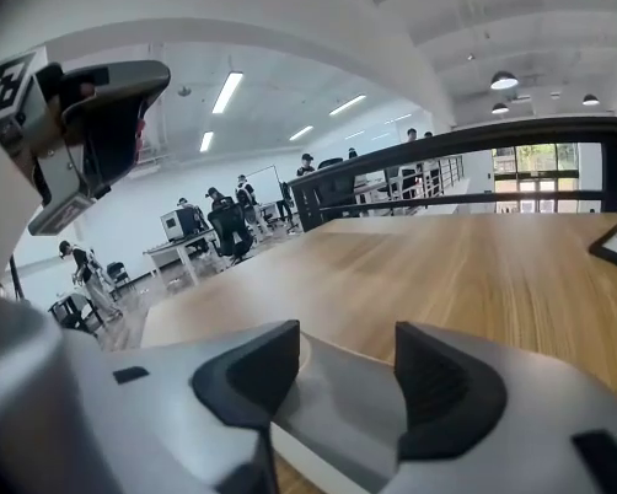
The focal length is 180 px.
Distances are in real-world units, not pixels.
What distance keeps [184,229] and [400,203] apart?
3239 mm

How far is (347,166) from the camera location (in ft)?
2.76

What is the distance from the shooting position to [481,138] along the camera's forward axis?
13.73 inches

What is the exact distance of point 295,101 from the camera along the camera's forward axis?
443.7 cm

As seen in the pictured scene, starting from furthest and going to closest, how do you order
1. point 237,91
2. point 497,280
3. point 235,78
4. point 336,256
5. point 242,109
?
1. point 242,109
2. point 237,91
3. point 235,78
4. point 336,256
5. point 497,280

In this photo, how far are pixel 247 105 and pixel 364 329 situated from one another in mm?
5686

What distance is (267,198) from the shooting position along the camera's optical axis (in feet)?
15.56

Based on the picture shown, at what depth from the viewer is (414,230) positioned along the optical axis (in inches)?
17.32

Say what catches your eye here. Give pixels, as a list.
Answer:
- grey case [336,407]

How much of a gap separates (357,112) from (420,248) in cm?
621.6

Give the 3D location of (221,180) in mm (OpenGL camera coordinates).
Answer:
(-2961, 2181, -5867)

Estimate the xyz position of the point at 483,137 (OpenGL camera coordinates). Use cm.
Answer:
(50.9, 32.8, -34.1)

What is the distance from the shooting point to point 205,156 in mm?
5421

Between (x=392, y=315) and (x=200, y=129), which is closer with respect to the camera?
(x=392, y=315)

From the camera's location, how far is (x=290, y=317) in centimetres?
27.9

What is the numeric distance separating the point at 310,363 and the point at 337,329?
0.06 metres

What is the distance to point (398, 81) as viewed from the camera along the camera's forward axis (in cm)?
183.9

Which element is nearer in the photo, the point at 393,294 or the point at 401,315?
the point at 401,315
